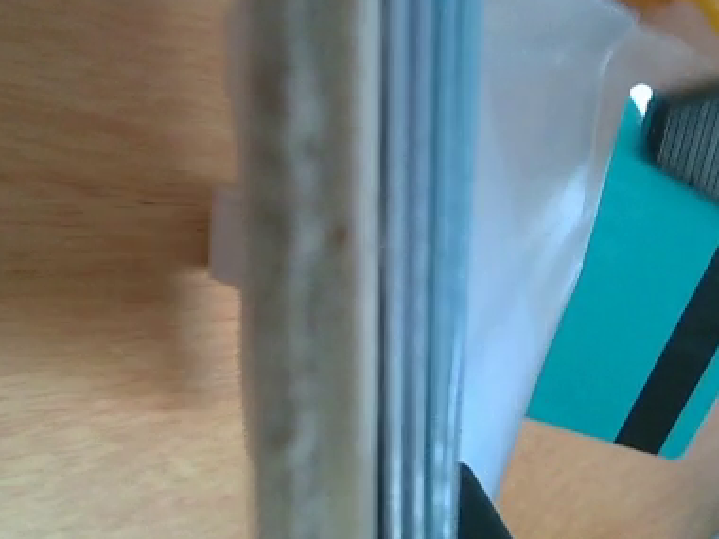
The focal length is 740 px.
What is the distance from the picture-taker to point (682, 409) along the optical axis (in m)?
0.181

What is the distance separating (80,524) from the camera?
0.547ft

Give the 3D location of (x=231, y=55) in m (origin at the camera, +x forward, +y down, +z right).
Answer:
(0.192, -0.056, -0.033)

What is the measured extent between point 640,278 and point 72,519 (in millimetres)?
137

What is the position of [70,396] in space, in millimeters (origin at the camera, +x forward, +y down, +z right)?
(164, 27, -63)

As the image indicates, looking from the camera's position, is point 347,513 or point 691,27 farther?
point 691,27

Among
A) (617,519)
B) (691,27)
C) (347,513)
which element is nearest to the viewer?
(347,513)

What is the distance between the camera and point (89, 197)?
0.165 meters

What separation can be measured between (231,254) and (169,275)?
0.019 m

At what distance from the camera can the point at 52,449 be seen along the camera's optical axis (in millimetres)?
161

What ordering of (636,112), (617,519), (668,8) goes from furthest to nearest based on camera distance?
(668,8), (617,519), (636,112)

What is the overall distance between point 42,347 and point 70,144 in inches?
1.72

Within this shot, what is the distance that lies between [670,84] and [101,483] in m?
0.155

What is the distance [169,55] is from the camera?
0.178m

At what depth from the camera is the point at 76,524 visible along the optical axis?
16.6 cm

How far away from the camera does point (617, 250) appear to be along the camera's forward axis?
0.542 ft

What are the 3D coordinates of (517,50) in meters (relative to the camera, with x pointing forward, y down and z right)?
(0.150, -0.045, 0.033)

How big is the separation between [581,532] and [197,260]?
251 millimetres

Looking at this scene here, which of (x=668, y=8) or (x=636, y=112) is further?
(x=668, y=8)

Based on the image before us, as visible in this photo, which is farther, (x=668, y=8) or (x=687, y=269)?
(x=668, y=8)

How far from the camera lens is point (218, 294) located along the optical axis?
192mm

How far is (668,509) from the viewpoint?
0.432m

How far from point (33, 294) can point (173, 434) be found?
0.162ft
